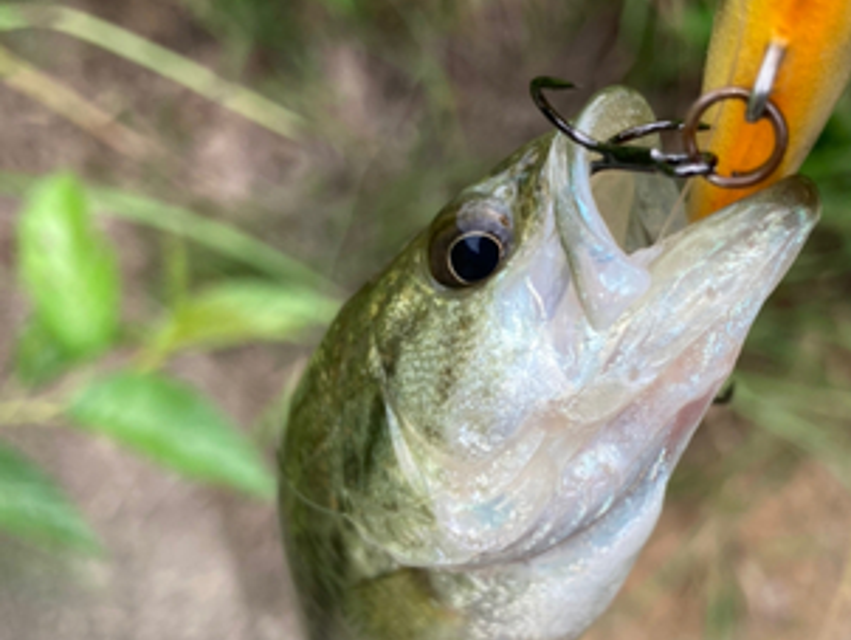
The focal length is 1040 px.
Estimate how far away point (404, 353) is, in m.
0.158
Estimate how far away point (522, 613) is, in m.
0.169
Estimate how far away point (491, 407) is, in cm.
15.1
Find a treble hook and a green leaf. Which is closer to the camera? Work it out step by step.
Treble hook: at (686, 131), depth ~ 13.1 cm
Green leaf: at (173, 429), depth ~ 17.8 cm
Depths: 13.1 < 17.8
Answer: treble hook
